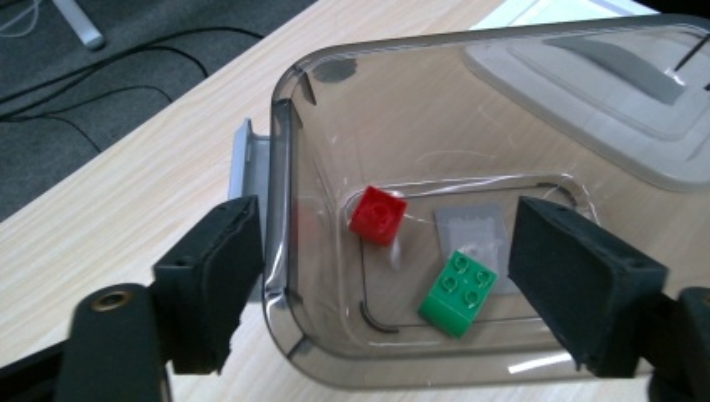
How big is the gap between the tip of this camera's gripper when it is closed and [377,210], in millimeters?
149

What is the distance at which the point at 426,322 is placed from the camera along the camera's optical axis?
250 millimetres

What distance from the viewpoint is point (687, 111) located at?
0.994ft

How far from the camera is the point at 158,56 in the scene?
1287mm

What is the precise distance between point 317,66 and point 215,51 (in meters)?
1.282

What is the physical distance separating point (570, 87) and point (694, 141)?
5.89 inches

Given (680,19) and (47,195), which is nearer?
(680,19)

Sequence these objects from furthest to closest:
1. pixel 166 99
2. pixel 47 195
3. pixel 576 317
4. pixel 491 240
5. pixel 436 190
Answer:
1. pixel 166 99
2. pixel 47 195
3. pixel 436 190
4. pixel 491 240
5. pixel 576 317

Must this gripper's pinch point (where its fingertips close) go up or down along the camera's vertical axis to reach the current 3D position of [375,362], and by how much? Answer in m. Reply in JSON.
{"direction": "down", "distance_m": 0.048}

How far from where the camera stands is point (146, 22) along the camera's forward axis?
4.496ft

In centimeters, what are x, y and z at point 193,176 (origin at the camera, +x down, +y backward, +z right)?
(-2.1, -31.7, -14.1)

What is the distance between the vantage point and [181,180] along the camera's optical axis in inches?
12.43

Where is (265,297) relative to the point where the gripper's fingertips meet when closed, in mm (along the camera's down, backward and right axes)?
(29, -24, -43)

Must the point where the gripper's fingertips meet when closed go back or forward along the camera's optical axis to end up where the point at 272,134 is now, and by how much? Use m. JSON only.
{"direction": "forward", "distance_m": 0.059}

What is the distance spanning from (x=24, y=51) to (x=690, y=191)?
1.899m

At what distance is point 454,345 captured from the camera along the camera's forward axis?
243 mm

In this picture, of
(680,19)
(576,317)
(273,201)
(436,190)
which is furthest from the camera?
(436,190)

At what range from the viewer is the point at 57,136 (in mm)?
1155

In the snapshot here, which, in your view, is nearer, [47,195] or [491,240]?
[491,240]

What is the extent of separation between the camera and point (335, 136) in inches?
9.25

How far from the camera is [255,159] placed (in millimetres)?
184

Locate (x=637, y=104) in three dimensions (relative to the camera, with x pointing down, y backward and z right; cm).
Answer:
(-8.1, -30.2, 23.7)

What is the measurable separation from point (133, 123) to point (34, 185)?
0.330m

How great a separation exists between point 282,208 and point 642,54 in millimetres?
214

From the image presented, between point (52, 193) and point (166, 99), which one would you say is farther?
point (166, 99)

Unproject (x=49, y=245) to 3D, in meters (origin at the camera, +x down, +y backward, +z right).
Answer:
(0.036, -0.297, -0.252)

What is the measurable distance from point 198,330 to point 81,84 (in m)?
1.553
